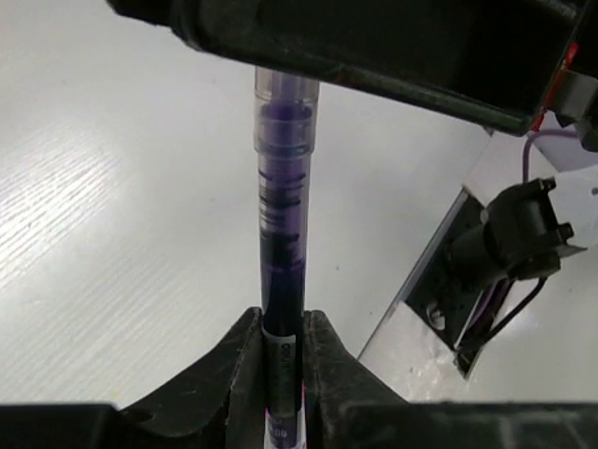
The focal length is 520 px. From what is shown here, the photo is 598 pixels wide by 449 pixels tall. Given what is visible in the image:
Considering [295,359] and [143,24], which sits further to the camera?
[143,24]

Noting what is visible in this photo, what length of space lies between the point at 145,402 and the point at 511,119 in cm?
8.6

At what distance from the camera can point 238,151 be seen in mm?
493

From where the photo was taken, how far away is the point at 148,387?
1.207ft

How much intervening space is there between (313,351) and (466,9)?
68 millimetres

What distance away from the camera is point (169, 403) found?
7.8cm

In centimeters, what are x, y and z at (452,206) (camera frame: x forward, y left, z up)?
(62.5, -18.5, 2.1)

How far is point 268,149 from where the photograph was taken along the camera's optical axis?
98 millimetres

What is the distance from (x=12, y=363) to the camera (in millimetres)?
332

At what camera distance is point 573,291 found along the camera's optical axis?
2.252 feet

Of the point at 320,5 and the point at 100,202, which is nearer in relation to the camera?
the point at 320,5

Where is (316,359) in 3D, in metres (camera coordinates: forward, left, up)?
(0.099, -0.003, -0.026)

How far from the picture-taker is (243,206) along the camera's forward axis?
47.2 centimetres

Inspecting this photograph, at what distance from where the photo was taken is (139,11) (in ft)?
0.23

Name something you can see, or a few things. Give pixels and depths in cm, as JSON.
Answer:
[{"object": "pen", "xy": [280, 227], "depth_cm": 10.4}]

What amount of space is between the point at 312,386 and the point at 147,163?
0.38m

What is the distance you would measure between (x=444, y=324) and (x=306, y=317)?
0.44 meters

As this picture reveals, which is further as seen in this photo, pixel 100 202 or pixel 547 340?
pixel 547 340
